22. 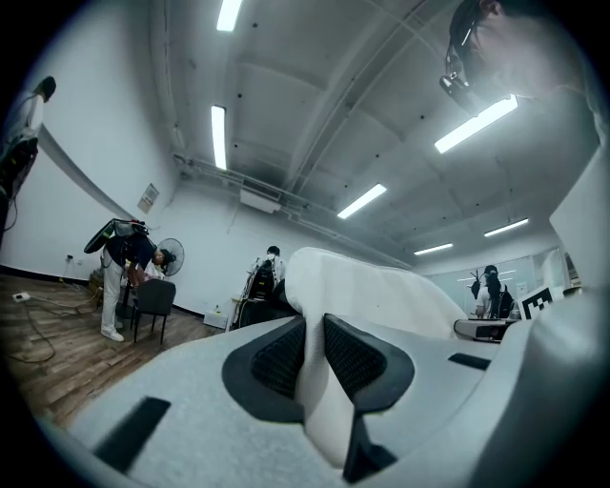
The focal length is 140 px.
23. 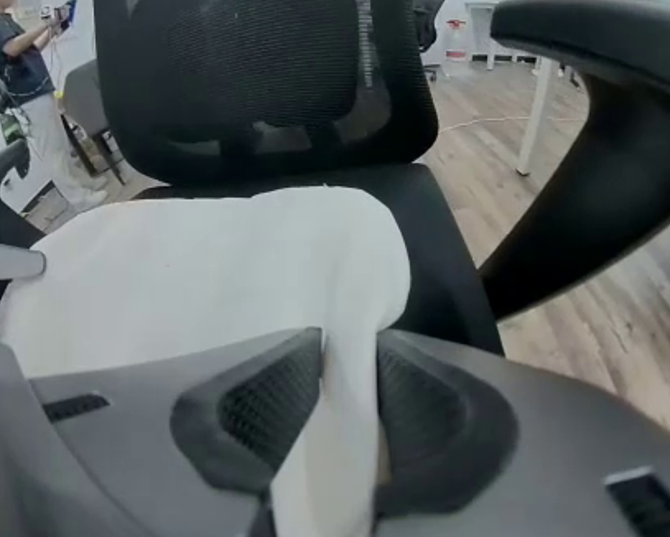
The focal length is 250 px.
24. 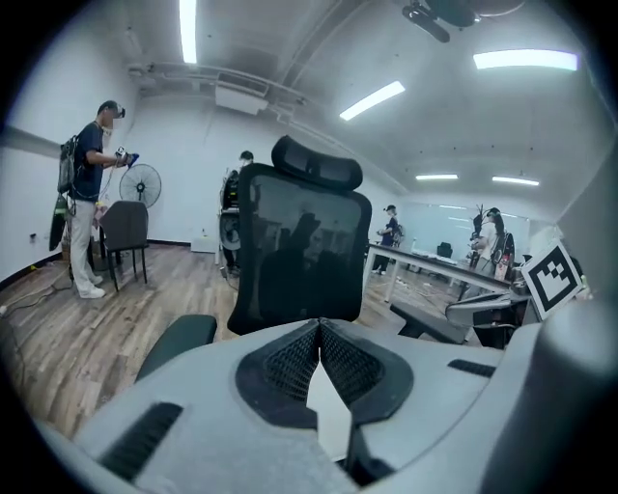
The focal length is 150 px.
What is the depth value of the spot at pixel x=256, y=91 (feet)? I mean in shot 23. 0.8
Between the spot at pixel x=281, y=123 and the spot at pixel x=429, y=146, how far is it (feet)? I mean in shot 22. 8.3
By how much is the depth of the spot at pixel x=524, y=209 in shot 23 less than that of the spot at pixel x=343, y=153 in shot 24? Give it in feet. 8.0
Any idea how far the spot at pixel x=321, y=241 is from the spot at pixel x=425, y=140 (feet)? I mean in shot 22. 10.7
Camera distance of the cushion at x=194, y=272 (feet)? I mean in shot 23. 0.6
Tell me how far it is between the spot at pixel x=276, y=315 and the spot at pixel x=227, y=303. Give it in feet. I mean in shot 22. 9.2
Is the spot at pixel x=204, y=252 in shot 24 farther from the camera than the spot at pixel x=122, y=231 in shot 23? yes
